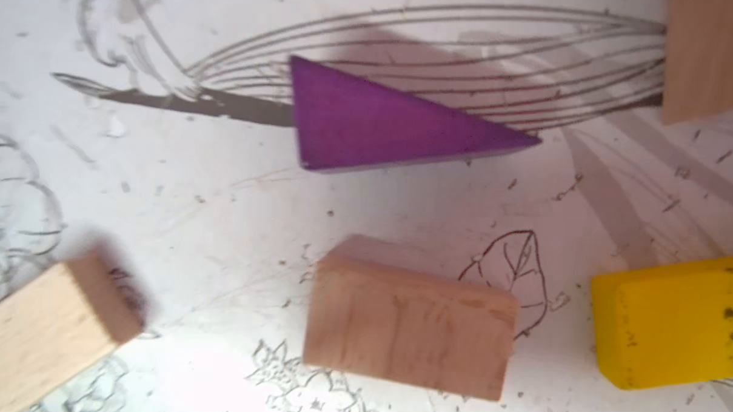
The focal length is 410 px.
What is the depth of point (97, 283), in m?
0.13
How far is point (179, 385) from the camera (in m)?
0.14
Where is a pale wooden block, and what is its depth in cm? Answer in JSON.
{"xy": [66, 320], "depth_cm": 12.3}
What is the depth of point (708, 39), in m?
0.10
